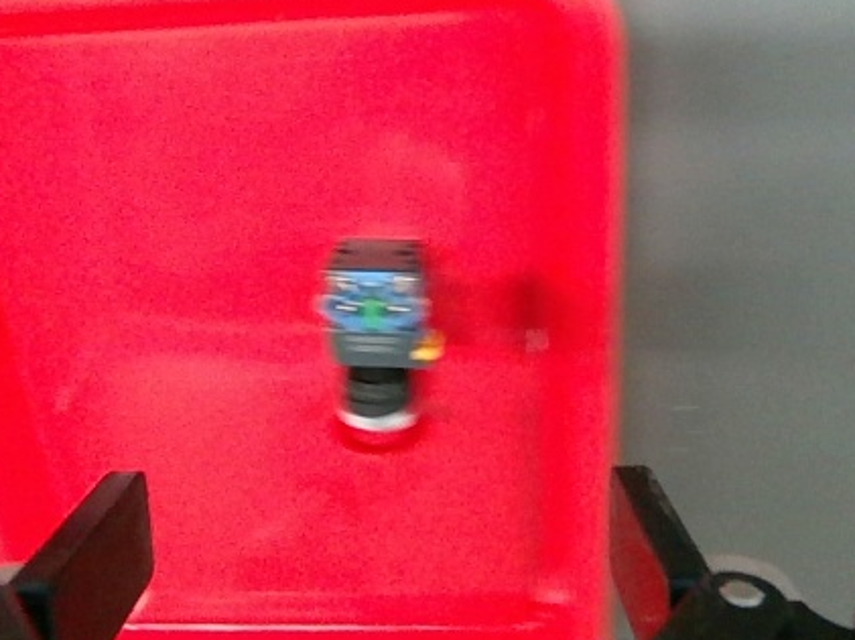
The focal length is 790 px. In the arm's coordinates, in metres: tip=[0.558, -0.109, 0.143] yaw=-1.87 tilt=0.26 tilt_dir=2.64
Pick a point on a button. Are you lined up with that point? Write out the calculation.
Button: pixel (376, 336)
Going straight down, the gripper lands at: (421, 282)
Offset right in the image ≈ -0.016 m
Offset up in the image ≈ -0.019 m
Image right, in the arm's axes = (cos(yaw), sin(yaw)) = (cos(-1.87), sin(-1.87)) = (-0.295, -0.956)
Image up, in the arm's axes = (-sin(yaw), cos(yaw)) = (0.956, -0.295)
Move = offset right × image right + offset up × image up = -0.016 × (-0.295, -0.956) + (-0.019) × (0.956, -0.295) = (-0.013, 0.021) m
Goal = tip + move = (0.558, -0.109) + (-0.013, 0.021) = (0.545, -0.088) m
Length of the move = √((-0.013)² + 0.021²) = 0.025 m
Lined up (within 0.02 m)? 0.025 ≥ 0.02, so no
